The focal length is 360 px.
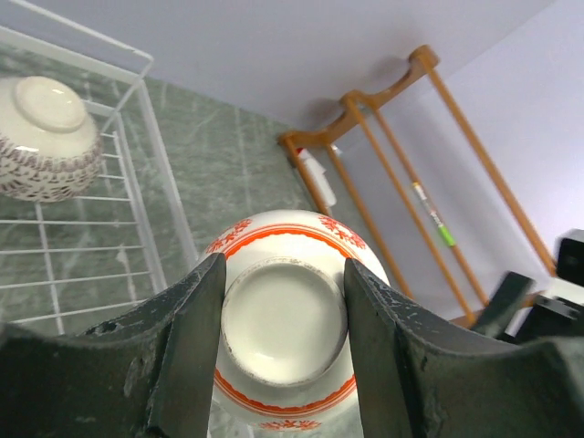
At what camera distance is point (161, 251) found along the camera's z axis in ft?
1.335

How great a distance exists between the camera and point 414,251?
0.777m

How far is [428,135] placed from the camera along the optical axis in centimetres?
80.7

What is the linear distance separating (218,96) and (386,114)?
408mm

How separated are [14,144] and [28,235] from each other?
0.096 meters

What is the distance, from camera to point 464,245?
2.496 feet

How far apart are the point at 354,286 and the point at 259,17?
494mm

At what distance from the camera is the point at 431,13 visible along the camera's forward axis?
0.604 meters

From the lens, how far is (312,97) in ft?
2.382

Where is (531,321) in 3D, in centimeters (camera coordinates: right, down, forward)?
(20.7, 8.7, 30.5)

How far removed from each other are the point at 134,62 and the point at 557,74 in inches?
29.33

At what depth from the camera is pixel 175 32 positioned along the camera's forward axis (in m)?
0.480

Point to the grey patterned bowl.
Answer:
[47, 137]

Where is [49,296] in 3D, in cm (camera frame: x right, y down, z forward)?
(-20.9, 6.5, 30.6)

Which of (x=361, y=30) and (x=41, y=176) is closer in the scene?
(x=41, y=176)

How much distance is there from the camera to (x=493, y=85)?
28.80 inches

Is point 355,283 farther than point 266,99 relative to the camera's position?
No

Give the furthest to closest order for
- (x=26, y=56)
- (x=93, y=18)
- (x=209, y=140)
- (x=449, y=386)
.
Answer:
(x=209, y=140) > (x=93, y=18) > (x=26, y=56) > (x=449, y=386)
